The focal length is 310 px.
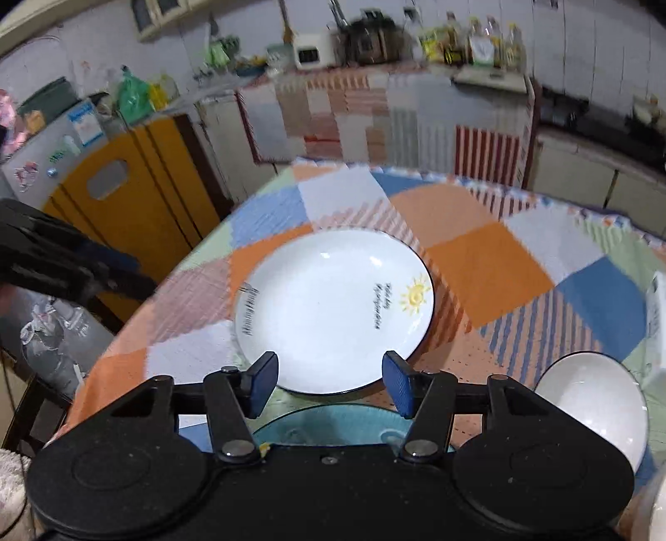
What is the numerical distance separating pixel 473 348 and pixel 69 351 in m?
1.520

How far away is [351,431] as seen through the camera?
0.703 ft

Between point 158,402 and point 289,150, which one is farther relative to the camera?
point 289,150

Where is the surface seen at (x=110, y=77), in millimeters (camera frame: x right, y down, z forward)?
(-1525, -1491, 1366)

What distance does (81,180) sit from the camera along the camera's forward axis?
41.4cm

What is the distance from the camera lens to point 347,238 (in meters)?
0.363

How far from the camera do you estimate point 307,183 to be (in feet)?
1.702

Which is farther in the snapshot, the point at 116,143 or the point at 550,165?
the point at 550,165

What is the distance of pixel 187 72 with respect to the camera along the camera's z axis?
1775 mm

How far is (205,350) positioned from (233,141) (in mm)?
1607

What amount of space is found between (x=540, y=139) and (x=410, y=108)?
1.662ft

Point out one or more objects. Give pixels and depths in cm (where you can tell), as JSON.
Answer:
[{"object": "white plate", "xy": [333, 317], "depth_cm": 32.2}, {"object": "white bowl", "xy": [590, 407]}, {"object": "blue egg plate", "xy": [333, 425], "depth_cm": 21.7}]

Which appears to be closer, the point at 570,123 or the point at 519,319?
the point at 519,319

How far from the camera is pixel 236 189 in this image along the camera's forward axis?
189.7 centimetres

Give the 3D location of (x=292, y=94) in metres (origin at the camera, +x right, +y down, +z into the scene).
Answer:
(-0.163, -0.886, 1.196)

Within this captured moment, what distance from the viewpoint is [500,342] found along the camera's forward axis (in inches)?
10.49

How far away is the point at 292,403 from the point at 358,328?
97 mm

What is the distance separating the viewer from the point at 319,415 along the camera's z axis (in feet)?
0.721
